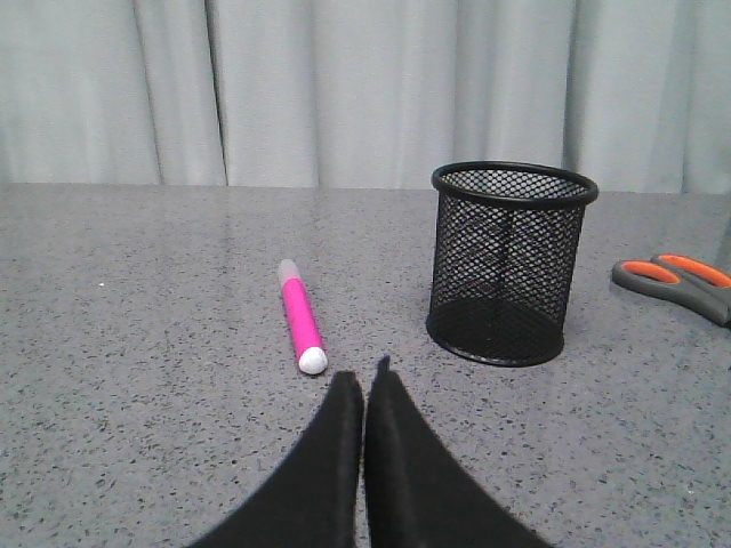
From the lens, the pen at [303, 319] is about 326 millimeters away.
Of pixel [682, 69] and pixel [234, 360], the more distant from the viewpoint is pixel [682, 69].
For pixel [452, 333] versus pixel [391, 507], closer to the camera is pixel [391, 507].
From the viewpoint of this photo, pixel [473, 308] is 310 millimeters away.
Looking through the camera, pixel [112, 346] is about 318 millimeters away.
